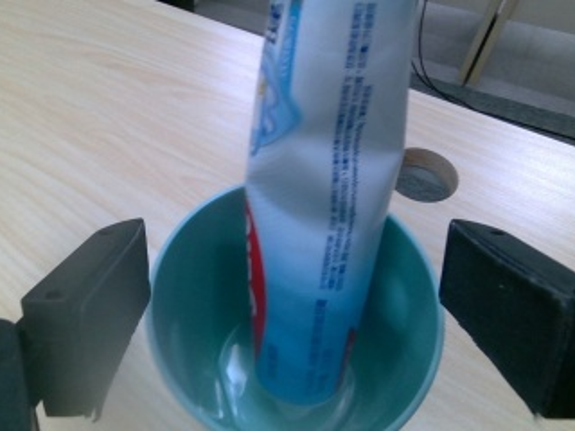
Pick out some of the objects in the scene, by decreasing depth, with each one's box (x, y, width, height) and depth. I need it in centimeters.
teal plastic cup: [147, 187, 297, 242], 15.7 cm
white toothpaste tube: [246, 0, 169, 406], 10.9 cm

